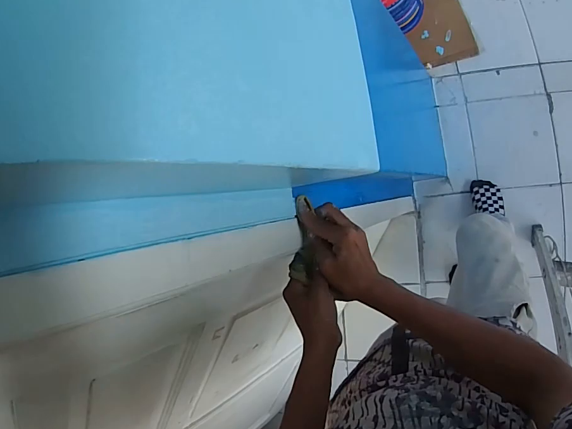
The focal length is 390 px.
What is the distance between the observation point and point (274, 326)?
0.864 m

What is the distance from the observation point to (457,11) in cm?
116.1

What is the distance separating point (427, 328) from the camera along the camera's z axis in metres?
0.439

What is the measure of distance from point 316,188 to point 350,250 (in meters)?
0.139

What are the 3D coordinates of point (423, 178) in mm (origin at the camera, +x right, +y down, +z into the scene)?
(496, -131, 1343)

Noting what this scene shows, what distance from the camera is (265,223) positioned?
1.574ft

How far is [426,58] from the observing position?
123.7cm

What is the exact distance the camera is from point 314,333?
0.473 meters

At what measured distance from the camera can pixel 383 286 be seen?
469 mm

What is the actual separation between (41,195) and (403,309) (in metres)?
0.409

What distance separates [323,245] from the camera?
518 millimetres

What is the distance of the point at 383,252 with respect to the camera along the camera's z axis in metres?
1.357

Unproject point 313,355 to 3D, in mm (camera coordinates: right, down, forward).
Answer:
(36, 177, 468)

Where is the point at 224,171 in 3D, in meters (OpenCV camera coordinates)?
(-0.065, -0.046, 0.410)

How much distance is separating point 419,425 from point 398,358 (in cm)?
16.1
